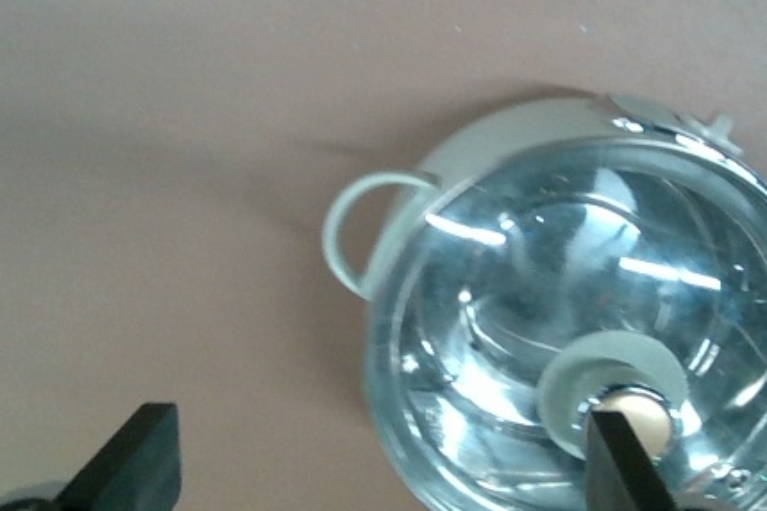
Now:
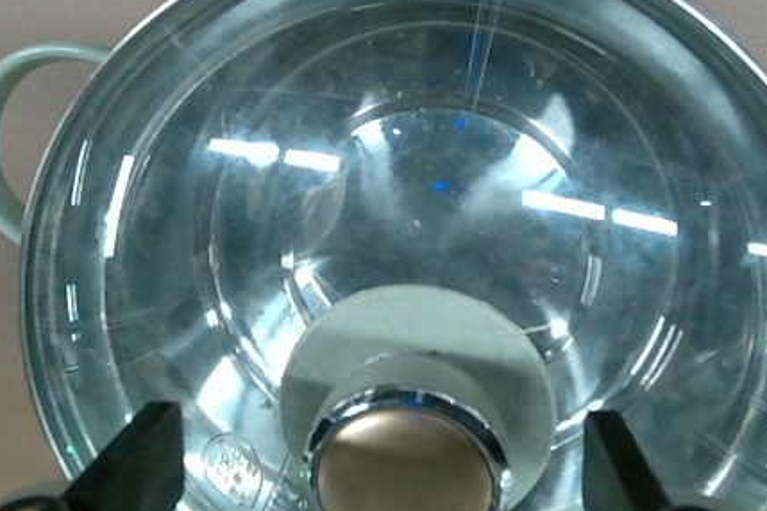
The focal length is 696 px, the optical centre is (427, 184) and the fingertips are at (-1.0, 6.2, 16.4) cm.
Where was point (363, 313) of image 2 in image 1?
[594, 346]
